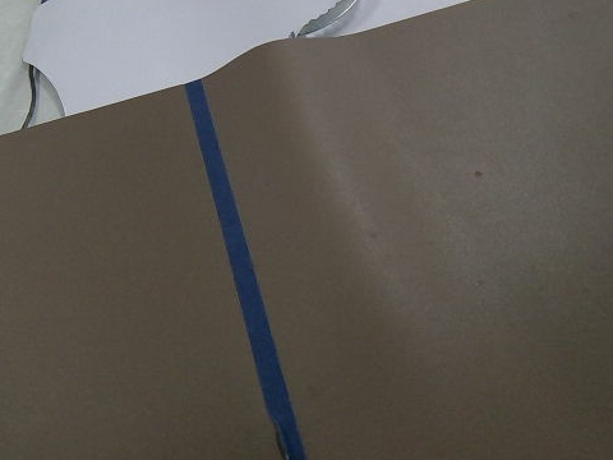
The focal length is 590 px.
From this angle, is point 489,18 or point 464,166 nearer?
point 464,166

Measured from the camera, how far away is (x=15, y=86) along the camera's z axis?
499 millimetres

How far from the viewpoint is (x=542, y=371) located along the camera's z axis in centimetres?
23.9

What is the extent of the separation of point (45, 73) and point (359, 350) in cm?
39.8

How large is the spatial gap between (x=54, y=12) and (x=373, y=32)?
0.352 m

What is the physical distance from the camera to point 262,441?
23.3 centimetres

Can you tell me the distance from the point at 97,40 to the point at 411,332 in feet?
1.344

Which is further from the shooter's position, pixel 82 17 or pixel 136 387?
pixel 82 17

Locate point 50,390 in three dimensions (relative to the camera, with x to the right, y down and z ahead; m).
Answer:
(-0.110, 0.069, 0.250)

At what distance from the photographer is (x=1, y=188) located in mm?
310

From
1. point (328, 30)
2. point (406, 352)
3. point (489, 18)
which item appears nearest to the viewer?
point (406, 352)

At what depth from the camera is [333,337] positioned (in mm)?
253

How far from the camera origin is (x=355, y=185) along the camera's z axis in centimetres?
29.1

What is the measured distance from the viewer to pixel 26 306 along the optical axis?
0.894ft

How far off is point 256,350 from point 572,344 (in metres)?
0.128

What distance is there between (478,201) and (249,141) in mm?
118

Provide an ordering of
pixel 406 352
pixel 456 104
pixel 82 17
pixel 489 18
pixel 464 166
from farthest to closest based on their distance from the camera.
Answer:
pixel 82 17 → pixel 489 18 → pixel 456 104 → pixel 464 166 → pixel 406 352

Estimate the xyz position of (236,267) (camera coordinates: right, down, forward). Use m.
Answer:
(-0.032, 0.017, 0.274)

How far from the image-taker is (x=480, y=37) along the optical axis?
33.6cm

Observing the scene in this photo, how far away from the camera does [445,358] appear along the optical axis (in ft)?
0.803

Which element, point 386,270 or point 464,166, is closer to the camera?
point 386,270

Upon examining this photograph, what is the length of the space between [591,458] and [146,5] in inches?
19.50

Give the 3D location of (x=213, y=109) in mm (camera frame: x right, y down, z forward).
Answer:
(-51, -67, 325)
